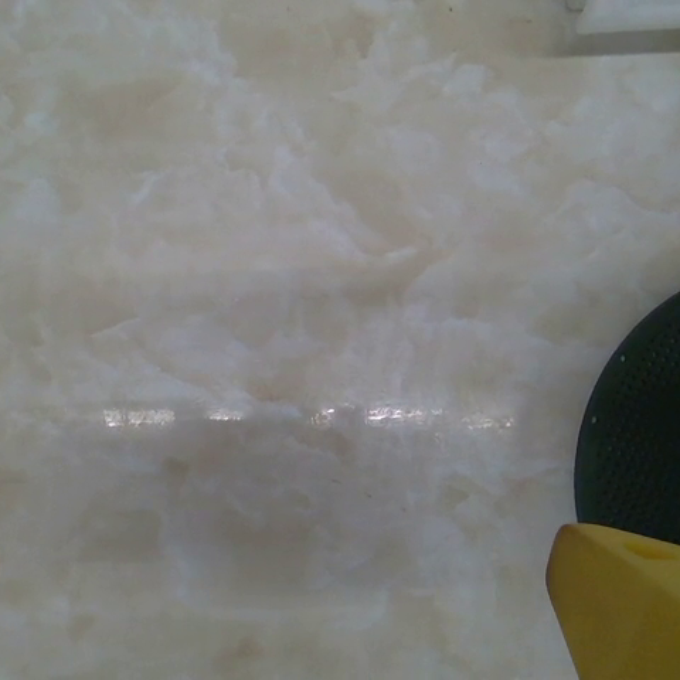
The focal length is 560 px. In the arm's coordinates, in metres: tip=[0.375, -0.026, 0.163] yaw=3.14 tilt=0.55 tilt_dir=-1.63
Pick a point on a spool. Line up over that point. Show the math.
Spool: at (660, 427)
Where the gripper would land: (261, 456)
Offset right in the image: about 0.161 m
Offset up in the image: about 0.013 m
Image right, in the arm's axes = (cos(yaw), sin(yaw)) = (cos(3.14), sin(3.14)) = (-1.000, 0.002)
Image up, in the arm's axes = (-sin(yaw), cos(yaw)) = (-0.002, -1.000)
Move = offset right * image right + offset up * image up = 0.161 * (-1.000, 0.002) + 0.013 * (-0.002, -1.000) = (-0.161, -0.013) m
Goal = tip + move = (0.375, -0.026) + (-0.161, -0.013) = (0.214, -0.039) m
Length of the move = sqrt((-0.161)^2 + (-0.013)^2) = 0.162 m
Lined up before the move (within 0.02 m)? 0.162 >= 0.02, so no
